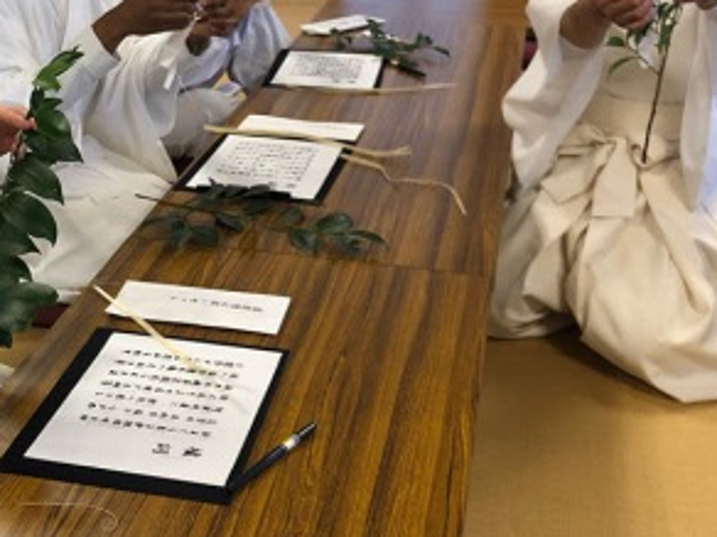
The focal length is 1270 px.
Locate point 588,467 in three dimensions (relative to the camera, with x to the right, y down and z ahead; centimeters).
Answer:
(44, 38, 256)

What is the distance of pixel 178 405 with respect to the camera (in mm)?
1562

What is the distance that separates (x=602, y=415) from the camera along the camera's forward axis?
2770mm

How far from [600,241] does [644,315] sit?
0.22 m

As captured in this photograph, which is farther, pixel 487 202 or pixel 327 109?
pixel 327 109

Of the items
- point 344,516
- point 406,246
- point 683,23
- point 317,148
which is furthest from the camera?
point 683,23

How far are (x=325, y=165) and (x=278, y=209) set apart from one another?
28 centimetres

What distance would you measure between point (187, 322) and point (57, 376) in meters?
0.23

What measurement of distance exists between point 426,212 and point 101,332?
73cm

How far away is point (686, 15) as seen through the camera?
3068 mm

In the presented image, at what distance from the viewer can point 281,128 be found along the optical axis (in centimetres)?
267

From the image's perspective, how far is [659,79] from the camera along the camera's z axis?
306 centimetres

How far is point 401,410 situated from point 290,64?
5.96 ft

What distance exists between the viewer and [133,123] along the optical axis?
10.3 ft

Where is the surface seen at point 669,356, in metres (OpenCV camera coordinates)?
(0.66, 0.19, 2.85)

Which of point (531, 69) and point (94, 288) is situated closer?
point (94, 288)

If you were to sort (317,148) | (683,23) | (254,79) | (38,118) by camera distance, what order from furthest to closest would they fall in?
(254,79) → (683,23) → (317,148) → (38,118)

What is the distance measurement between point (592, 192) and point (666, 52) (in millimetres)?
365

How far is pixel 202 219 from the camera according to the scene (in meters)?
2.16

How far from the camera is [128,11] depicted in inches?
108

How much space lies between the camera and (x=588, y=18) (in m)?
2.83

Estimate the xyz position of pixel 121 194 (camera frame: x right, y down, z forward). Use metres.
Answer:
(-0.57, -0.18, 3.01)

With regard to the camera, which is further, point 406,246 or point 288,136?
point 288,136
